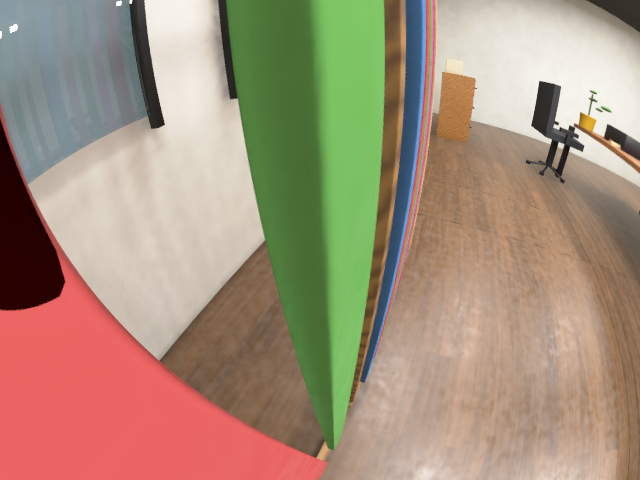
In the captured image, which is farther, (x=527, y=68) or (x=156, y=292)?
(x=527, y=68)

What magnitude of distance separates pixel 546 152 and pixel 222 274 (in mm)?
5233

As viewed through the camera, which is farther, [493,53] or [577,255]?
[493,53]

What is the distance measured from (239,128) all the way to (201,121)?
23.7 centimetres

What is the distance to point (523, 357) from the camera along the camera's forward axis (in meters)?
0.799

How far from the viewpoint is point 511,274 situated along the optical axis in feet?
3.873

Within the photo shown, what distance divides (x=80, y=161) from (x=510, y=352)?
1.738 metres

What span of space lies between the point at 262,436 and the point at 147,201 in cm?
93.8

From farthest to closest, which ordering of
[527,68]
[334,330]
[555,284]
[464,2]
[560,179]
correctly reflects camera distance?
[527,68] → [464,2] → [560,179] → [555,284] → [334,330]

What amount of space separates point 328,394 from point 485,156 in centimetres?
344.3

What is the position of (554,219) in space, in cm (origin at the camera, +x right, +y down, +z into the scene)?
(206.4, -18.0, 156.9)

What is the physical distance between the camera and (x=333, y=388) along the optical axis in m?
0.126

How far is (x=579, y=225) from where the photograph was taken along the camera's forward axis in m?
1.487

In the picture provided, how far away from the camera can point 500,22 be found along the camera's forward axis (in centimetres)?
273.3

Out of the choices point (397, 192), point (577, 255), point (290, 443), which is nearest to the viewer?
point (397, 192)

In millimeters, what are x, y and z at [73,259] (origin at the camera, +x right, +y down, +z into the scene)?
(-750, 59, 516)

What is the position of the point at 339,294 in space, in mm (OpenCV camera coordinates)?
(6, 17, 77)

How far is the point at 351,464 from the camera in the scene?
1.985ft

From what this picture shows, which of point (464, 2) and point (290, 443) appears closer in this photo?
point (290, 443)

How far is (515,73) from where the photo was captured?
10.649 feet

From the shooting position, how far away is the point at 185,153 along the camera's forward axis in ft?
2.788

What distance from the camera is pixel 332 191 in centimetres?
5.1

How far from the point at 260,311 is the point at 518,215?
202.1 cm
